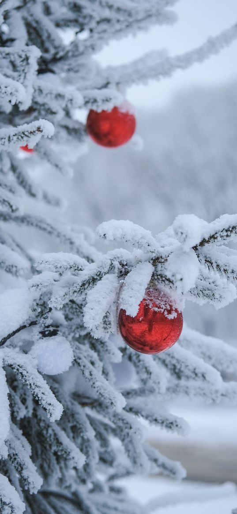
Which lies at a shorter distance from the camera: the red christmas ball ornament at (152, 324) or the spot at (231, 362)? the red christmas ball ornament at (152, 324)
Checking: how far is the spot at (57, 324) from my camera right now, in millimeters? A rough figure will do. 732 millimeters
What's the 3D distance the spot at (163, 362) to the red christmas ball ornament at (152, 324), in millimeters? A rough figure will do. 222 millimeters
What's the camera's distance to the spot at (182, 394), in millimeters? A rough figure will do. 859 millimeters
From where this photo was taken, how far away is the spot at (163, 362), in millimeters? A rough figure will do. 780 millimeters
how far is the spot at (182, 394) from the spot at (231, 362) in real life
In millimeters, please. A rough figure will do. 106 millimeters
